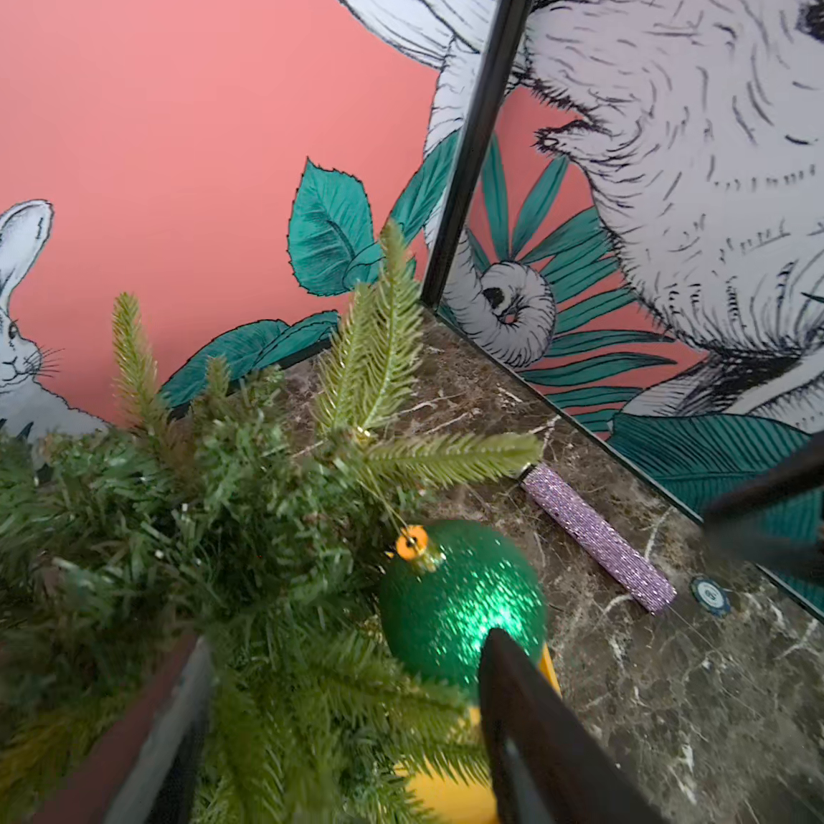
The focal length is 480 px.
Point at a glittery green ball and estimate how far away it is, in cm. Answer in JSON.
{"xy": [466, 589], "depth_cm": 15.7}
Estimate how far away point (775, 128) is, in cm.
48.0
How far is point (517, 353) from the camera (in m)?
0.836
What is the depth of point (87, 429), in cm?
61.2
